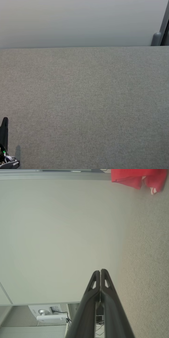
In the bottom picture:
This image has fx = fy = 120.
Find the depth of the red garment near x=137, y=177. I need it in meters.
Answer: roughly 0.212 m
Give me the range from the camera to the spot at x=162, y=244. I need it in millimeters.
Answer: roughly 190 mm
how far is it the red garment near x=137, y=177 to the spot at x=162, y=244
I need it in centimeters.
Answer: roughly 13.3 cm
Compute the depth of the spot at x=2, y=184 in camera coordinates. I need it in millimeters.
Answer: roughly 592 mm
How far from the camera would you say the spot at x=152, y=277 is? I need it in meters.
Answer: roughly 0.218 m
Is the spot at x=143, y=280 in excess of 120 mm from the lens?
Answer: yes
